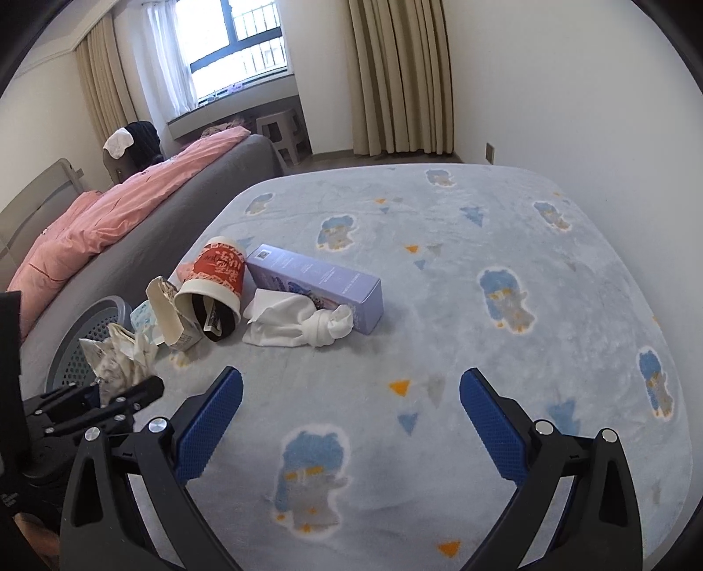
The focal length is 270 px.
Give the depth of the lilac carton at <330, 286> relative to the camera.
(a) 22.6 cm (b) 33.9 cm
a
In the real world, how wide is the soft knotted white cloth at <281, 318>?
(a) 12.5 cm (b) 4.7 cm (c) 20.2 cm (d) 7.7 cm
b
